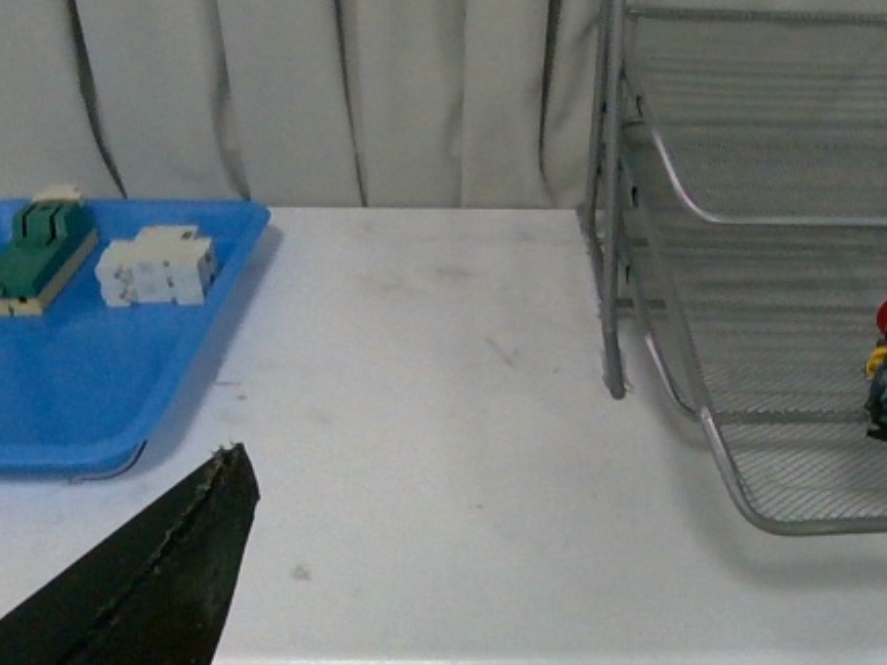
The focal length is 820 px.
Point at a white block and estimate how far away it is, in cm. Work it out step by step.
Location: (157, 269)
Endpoints: (97, 267), (216, 263)
Size in the image = √((216 - 97)² + (267 - 263)²) = 119 px
Physical size ≈ 8.3 cm
Distance = focal length · physical size / size in the image = 820 · 8.3 / 119 = 57.2 cm
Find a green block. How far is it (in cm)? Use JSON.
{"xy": [33, 251], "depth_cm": 62.9}
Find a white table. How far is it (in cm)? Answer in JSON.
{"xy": [440, 378], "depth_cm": 53.2}
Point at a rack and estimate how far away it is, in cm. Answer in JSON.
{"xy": [828, 113], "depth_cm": 65.6}
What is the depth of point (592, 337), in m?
0.570
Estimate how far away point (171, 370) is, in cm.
49.3
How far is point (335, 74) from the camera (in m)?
0.652
